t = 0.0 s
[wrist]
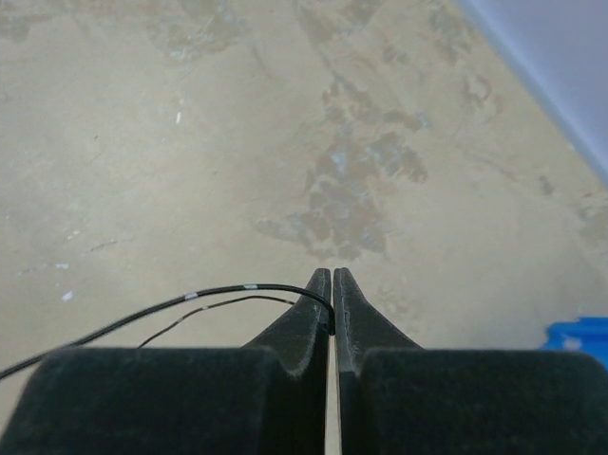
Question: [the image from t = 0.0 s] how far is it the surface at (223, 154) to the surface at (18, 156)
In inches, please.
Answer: 5.6 inches

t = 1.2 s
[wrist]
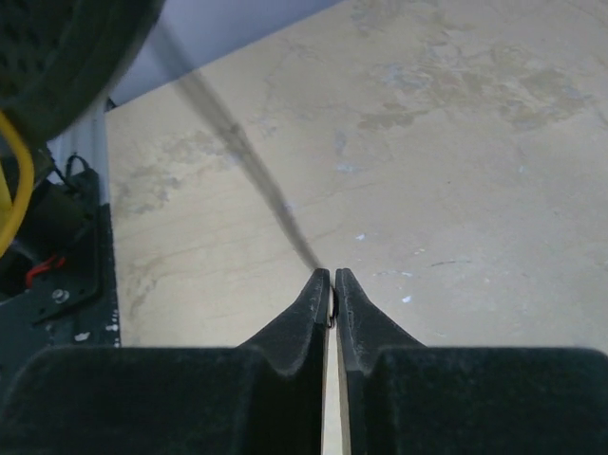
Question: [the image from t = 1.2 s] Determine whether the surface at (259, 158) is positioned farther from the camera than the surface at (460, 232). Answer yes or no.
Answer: Yes

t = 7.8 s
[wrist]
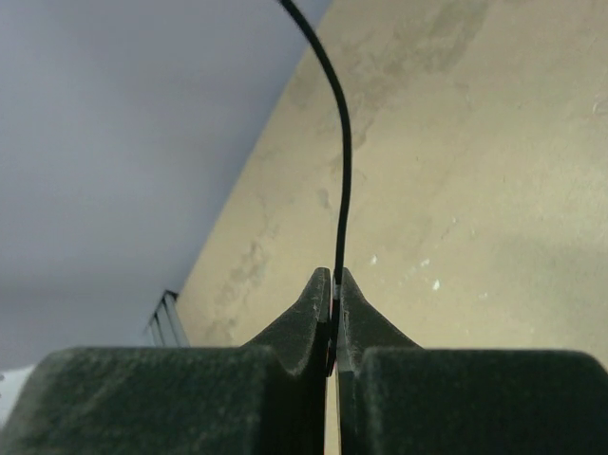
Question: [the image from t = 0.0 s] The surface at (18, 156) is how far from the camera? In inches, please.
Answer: 12.2 inches

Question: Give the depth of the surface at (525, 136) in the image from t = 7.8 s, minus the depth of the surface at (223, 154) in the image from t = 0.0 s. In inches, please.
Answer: -3.3 inches

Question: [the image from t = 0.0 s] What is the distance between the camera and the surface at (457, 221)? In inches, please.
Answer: 15.3 inches

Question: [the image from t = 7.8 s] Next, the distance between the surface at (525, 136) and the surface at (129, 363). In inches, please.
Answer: 11.4 inches

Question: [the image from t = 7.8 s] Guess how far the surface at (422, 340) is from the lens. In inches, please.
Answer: 10.5 inches

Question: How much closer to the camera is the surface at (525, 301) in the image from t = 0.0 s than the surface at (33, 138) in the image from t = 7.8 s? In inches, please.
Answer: 8.7 inches

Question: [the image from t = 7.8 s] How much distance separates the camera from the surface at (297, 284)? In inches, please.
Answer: 16.5 inches

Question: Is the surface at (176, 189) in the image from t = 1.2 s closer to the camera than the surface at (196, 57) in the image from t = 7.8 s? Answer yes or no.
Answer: Yes

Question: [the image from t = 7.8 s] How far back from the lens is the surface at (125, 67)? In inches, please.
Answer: 25.1 inches

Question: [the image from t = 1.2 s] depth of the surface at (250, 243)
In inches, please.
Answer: 15.3 inches

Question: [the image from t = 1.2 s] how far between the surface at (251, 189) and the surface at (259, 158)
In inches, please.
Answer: 1.8 inches

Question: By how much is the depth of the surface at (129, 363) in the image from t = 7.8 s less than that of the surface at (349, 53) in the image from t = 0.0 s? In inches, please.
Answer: 14.3 inches

